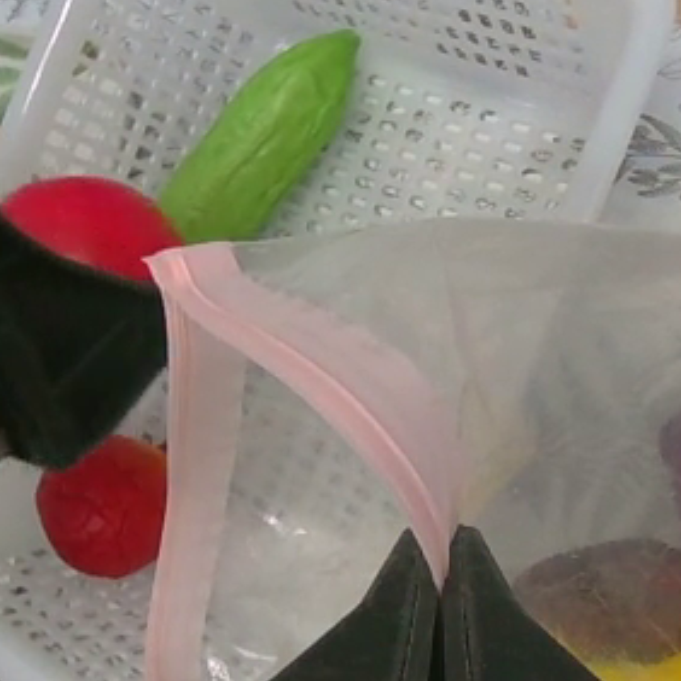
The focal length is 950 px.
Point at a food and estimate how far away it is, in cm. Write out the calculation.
Position in the image: (266, 138)
Endpoints: (229, 104), (311, 168)
Size in the image = sqrt((311 - 229)**2 + (168 - 104)**2) = 104 px
Real size ~ 4.6 cm
Distance = focal length * real size / size in the image = 950 * 4.6 / 104 = 42.0 cm
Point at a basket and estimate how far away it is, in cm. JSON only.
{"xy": [508, 6], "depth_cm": 36.5}
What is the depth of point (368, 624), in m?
0.10
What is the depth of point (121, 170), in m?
0.44
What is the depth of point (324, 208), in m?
0.46
